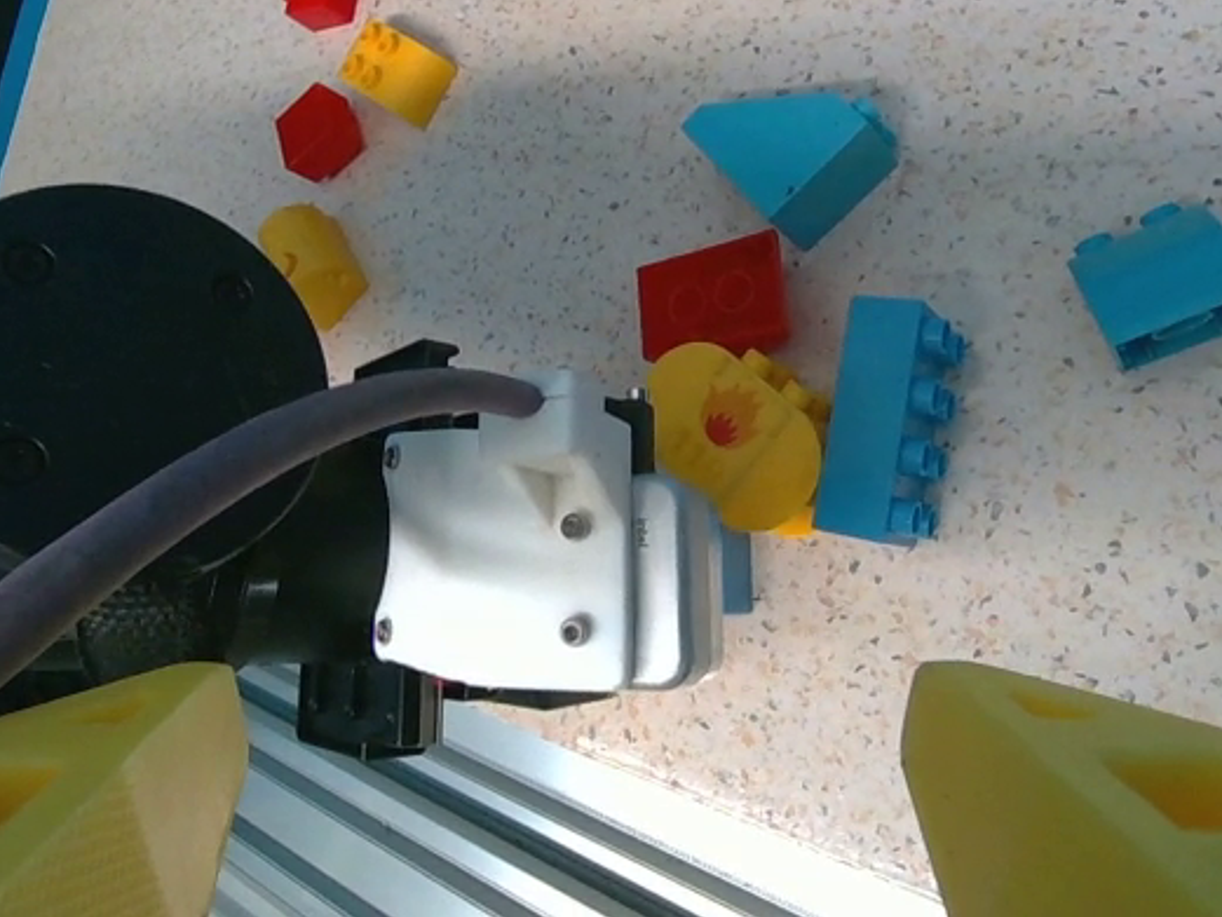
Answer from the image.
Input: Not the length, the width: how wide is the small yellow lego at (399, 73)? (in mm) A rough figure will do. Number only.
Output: 30
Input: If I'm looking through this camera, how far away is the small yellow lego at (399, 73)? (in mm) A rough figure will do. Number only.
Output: 401
